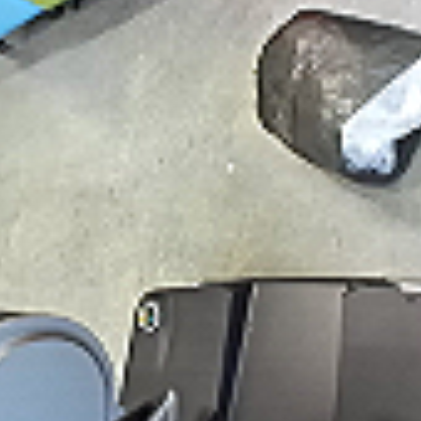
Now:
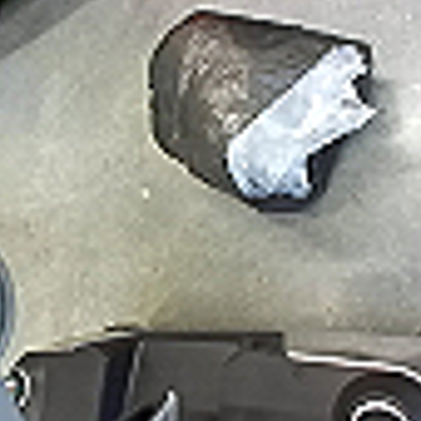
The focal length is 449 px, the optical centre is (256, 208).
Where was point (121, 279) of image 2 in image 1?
[206, 242]
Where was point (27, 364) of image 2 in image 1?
[156, 297]
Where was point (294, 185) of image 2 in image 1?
[381, 162]
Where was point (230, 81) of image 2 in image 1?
[344, 72]
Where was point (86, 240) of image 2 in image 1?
[171, 207]
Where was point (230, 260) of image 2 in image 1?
[313, 226]
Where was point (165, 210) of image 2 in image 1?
[250, 183]
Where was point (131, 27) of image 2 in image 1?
[219, 17]
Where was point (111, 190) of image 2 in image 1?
[197, 164]
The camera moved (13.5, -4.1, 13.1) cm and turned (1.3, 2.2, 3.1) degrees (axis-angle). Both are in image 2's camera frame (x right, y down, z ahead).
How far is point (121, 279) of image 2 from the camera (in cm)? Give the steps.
Match in image 1: (206, 242)
Lens distortion: small
Without the rotation = (206, 242) rotated by (-1.3, -2.2, -3.1) degrees = (191, 256)
Disparity in x = 191 − 121 = 70 px
Pixels from centre = 191 − 256 = -65 px
Depth = (focal length × move right − pixels from centre × move ahead) ÷ disparity = (449 × 13.5 − (-65) × 13.1) ÷ 70 = (6061.5 − (-851.5)) ÷ 70 = 6913 ÷ 70 = 98.8 cm
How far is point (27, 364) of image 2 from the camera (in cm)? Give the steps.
Match in image 1: (156, 297)
Lens distortion: small
Without the rotation = (156, 297) rotated by (-1.3, -2.2, -3.1) degrees = (143, 314)
Disparity in x = 143 − 27 = 116 px
Pixels from centre = 143 − 256 = -113 px
Depth = (focal length × move right − pixels from centre × move ahead) ÷ disparity = (449 × 13.5 − (-113) × 13.1) ÷ 116 = (6061.5 − (-1480.3)) ÷ 116 = 7541.8 ÷ 116 = 65.0 cm
